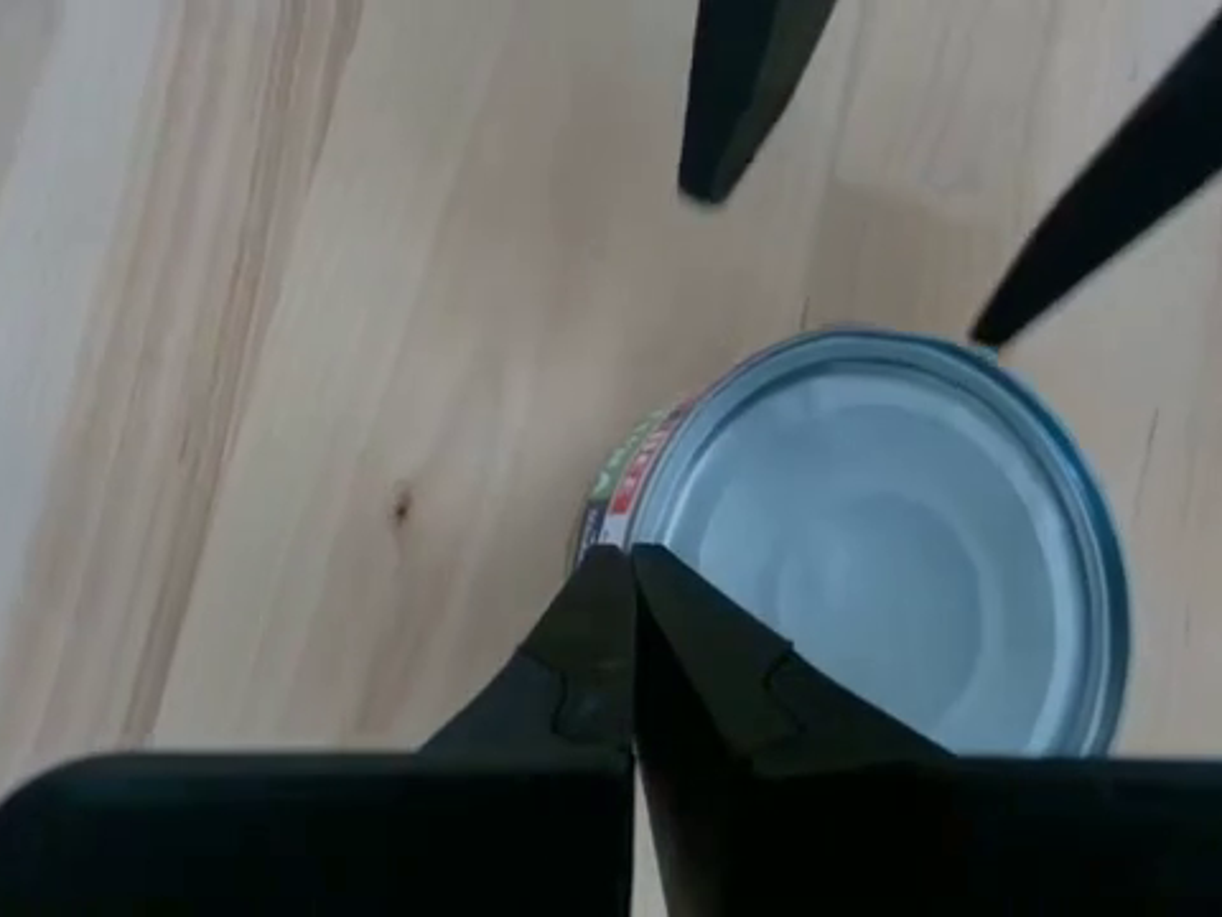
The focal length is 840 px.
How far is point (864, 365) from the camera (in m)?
0.12
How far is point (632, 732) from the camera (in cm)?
6.4
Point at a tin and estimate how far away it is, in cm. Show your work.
Pixel: (864, 482)
Opposite edges: (680, 404), (1128, 630)
Size in the image = √((1128 − 680)² + (630 − 404)²) = 502 px
True size ≈ 7.8 cm
Distance = focal length × true size ÷ size in the image = 840 × 7.8 ÷ 502 = 13.1 cm
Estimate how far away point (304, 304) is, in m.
0.14
